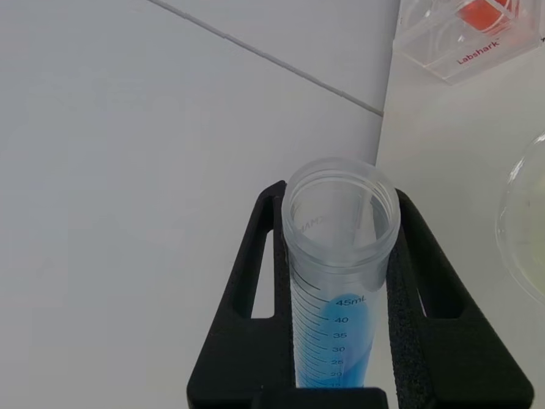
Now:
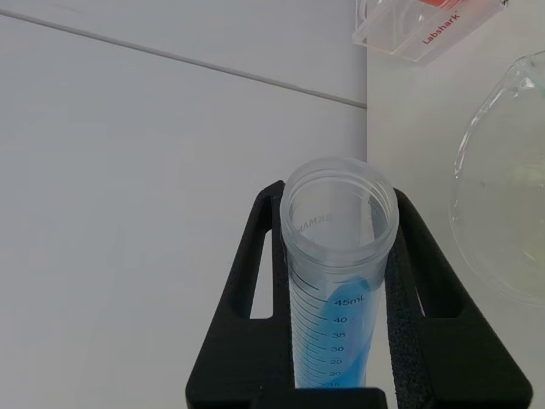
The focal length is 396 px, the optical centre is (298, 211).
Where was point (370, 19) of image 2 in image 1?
[415, 30]
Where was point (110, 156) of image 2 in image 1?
[127, 115]
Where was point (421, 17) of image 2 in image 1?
[461, 38]
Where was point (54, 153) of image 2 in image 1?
[70, 102]
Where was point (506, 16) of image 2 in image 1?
[542, 52]
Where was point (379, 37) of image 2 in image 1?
[418, 48]
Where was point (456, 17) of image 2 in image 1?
[495, 44]
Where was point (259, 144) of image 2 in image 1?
[276, 131]
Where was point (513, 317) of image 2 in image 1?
[506, 336]
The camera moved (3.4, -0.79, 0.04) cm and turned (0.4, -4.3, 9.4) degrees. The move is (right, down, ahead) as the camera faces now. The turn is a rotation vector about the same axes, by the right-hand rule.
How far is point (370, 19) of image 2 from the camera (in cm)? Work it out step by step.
Match in image 1: (415, 30)
Lens distortion: small
Corrected for the turn = (415, 30) rotated by (-0.4, 4.3, -9.4) degrees = (416, 10)
Disparity in x = 416 - 370 = 46 px
Pixels from centre = 416 - 298 = 118 px
Depth = (focal length * move right - pixels from centre * move ahead) / disparity = (396 * 3.4 - 118 * 0.04) / 46 = (1346.4 - 4.72) / 46 = 1341.68 / 46 = 29.2 cm
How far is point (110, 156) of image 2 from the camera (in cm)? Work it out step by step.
Match in image 1: (127, 115)
Lens distortion: small
Corrected for the turn = (127, 115) rotated by (-0.4, 4.3, -9.4) degrees = (149, 147)
Disparity in x = 149 - 110 = 39 px
Pixels from centre = 149 - 298 = -149 px
Depth = (focal length * move right - pixels from centre * move ahead) / disparity = (396 * 3.4 - (-149) * 0.04) / 39 = (1346.4 - (-5.96)) / 39 = 1352.36 / 39 = 34.7 cm
